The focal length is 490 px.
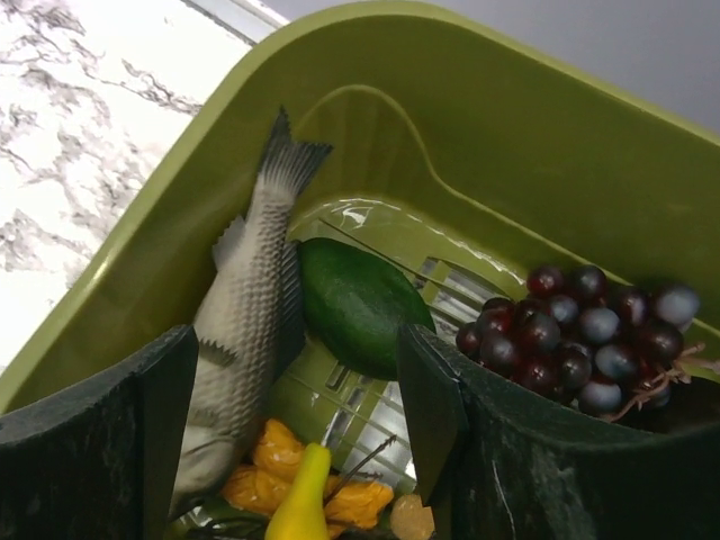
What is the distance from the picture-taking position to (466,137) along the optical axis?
0.816 feet

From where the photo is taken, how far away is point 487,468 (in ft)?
0.256

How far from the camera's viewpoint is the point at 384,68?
22.2 centimetres

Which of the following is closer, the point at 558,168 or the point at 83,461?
the point at 83,461

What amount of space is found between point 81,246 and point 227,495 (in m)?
0.199

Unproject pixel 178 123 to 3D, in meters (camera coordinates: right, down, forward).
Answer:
(-0.138, -0.112, 0.360)

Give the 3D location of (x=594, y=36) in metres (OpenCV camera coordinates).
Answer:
(0.119, -0.120, 0.259)

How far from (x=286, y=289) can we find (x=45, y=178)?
0.744 ft

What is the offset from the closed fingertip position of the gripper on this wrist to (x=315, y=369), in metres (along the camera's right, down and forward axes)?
(-0.008, 0.041, 0.146)

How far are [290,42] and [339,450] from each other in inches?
8.46

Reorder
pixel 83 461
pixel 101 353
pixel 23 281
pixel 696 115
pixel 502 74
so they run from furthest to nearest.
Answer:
pixel 23 281 > pixel 696 115 > pixel 502 74 > pixel 101 353 > pixel 83 461

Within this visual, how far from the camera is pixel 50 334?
0.484 ft

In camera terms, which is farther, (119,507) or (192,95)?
(192,95)

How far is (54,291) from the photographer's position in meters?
0.317

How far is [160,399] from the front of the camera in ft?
0.360

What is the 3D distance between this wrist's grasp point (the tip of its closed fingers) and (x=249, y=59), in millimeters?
108

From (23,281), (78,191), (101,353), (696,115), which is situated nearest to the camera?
(101,353)

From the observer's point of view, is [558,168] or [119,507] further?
[558,168]

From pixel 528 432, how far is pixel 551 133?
185 mm

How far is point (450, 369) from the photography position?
0.105m

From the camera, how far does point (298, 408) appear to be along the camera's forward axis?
0.286m

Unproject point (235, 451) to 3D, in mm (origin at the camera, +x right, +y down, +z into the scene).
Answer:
(-62, 91, 238)

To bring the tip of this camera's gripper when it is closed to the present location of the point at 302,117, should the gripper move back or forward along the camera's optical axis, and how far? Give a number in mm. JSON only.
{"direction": "forward", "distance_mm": 81}

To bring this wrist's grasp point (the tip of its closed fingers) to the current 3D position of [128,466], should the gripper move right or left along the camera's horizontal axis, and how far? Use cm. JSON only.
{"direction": "left", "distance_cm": 2.6}

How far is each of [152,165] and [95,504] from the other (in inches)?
12.39

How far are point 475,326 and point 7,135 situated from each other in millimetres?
362

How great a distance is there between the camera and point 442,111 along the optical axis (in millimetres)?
239
